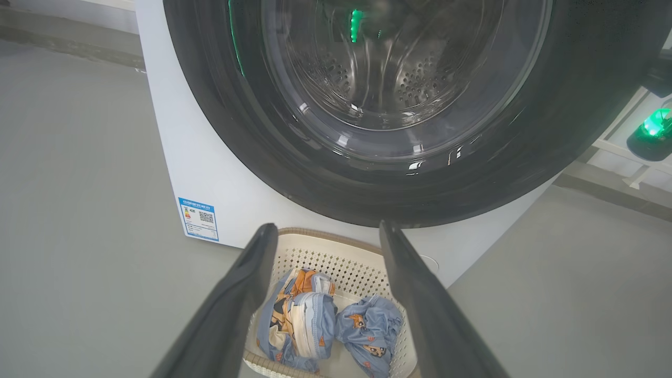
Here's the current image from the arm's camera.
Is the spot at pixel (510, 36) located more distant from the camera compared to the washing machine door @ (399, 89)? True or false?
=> false
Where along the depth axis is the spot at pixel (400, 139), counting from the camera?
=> approximately 37.2 cm
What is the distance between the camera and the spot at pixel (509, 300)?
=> approximately 60.9 cm
